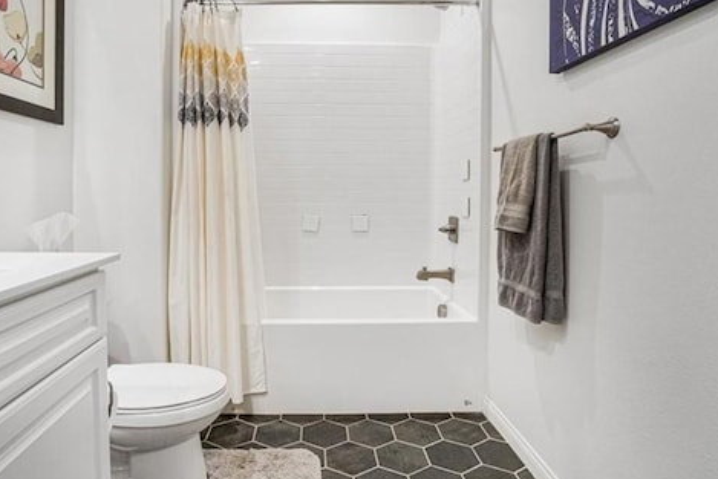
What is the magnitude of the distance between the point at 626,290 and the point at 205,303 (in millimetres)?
1583

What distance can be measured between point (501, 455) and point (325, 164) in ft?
6.01

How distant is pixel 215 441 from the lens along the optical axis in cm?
193

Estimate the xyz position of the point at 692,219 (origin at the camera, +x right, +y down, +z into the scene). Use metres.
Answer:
(0.70, -0.05, 1.01)

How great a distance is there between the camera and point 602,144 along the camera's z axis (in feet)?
4.30

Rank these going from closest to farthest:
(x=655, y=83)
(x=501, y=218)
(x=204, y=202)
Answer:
(x=655, y=83)
(x=501, y=218)
(x=204, y=202)

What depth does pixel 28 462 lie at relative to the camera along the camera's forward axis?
783mm

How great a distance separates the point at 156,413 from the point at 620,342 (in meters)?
1.32

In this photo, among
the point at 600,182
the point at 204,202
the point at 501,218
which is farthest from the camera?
the point at 204,202

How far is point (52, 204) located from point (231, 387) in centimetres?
108

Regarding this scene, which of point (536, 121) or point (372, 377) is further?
point (372, 377)

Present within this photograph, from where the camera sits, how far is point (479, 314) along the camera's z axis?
7.22ft

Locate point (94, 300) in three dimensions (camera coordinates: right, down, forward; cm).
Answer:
(-63, 14, 104)

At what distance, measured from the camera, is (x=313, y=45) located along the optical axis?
9.24 ft

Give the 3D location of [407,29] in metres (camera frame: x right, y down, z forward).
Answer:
(0.32, -1.41, 2.98)

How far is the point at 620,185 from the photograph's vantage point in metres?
1.24

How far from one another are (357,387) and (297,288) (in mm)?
916

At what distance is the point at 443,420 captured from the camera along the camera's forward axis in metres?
2.17

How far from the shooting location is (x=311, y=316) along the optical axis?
2.93 meters

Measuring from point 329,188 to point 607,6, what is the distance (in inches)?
75.9

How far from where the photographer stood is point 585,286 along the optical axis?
4.68 feet

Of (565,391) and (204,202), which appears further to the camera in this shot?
(204,202)

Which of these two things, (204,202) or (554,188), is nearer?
(554,188)
